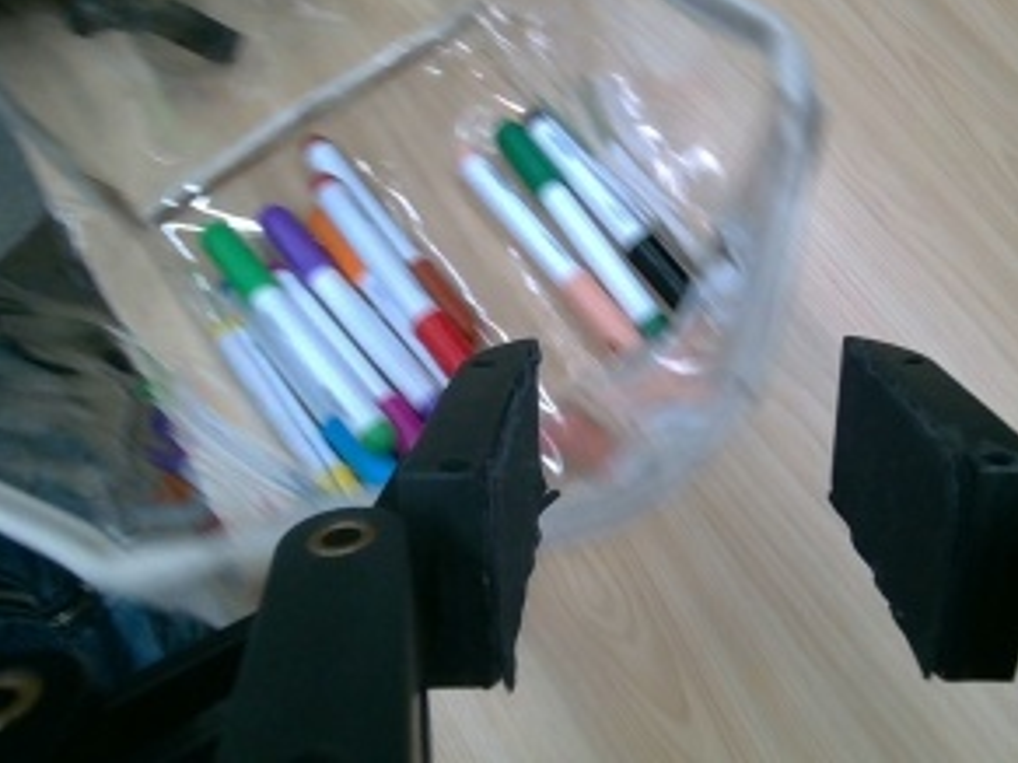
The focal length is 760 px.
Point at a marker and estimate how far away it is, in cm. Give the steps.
Pixel: (582, 295)
Edge pixels: (467, 155), (628, 349)
Size in the image = sqrt((628 - 467)^2 + (349 - 155)^2) = 252 px
Real size: about 12.2 cm
Depth = focal length * real size / size in the image = 760 * 12.2 / 252 = 36.8 cm
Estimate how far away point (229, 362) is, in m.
0.34
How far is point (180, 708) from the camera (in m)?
0.06
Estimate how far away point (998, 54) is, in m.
0.42
